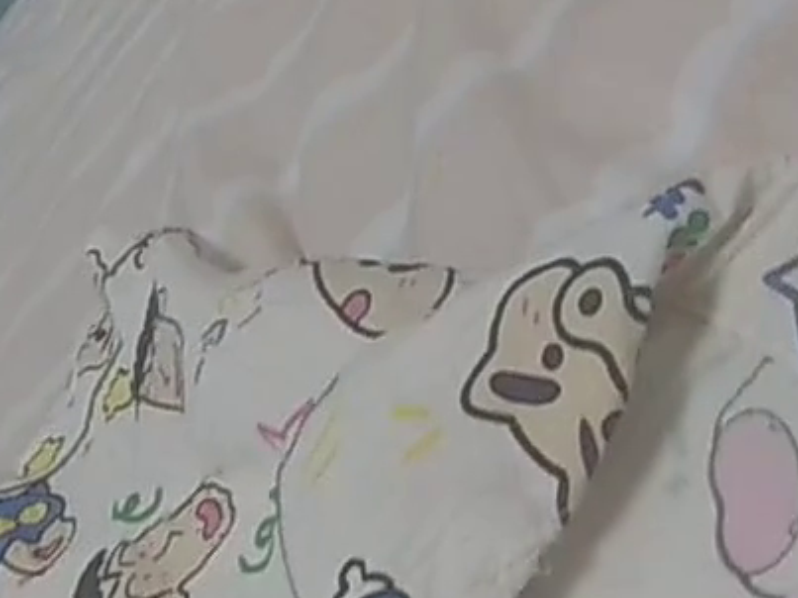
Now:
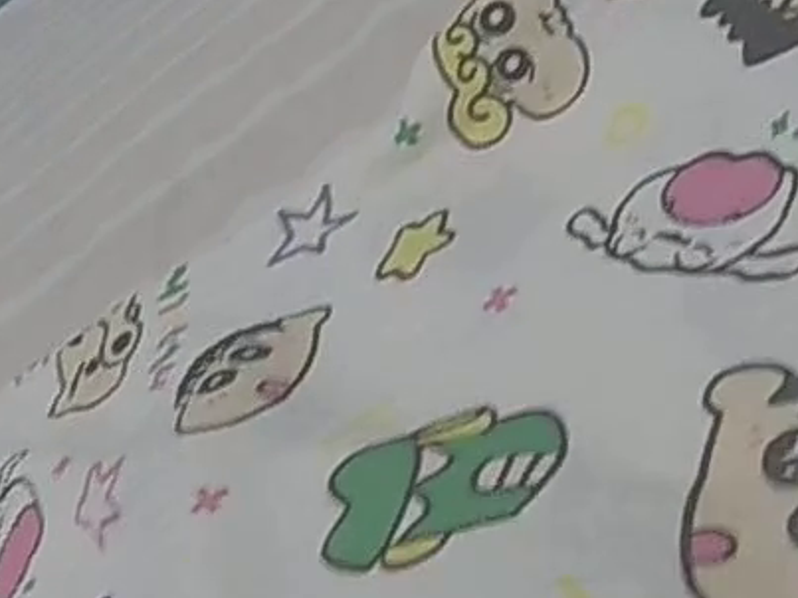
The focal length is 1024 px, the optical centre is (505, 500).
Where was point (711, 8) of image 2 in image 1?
[78, 595]
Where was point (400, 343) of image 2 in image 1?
out of view
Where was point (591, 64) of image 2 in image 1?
out of view
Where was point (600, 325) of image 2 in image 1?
out of view
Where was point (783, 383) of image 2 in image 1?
out of view
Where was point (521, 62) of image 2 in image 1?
out of view
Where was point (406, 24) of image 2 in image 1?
out of view
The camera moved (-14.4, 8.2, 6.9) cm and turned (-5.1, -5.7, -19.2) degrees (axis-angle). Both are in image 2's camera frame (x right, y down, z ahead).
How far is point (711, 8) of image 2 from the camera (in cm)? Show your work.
Match in image 1: (78, 595)
Lens distortion: too large to triangulate
Depth: about 22.9 cm
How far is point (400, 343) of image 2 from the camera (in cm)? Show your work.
Match in image 1: out of view, so can't triangulate
Depth: about 22.4 cm
